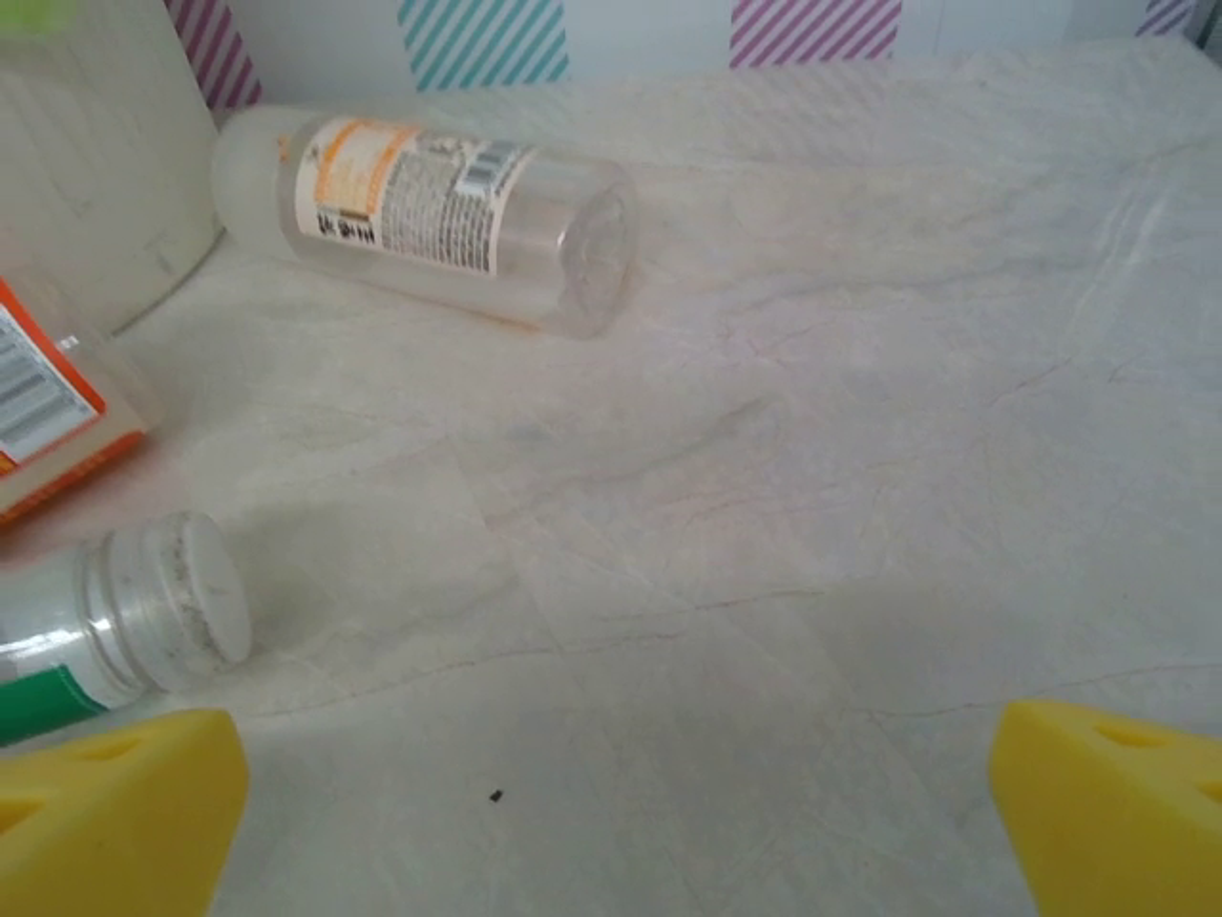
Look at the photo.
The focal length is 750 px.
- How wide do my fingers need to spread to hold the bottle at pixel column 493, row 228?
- I'd put it at 5.4 centimeters.
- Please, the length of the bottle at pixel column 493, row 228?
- About 16.0 centimeters, I think.
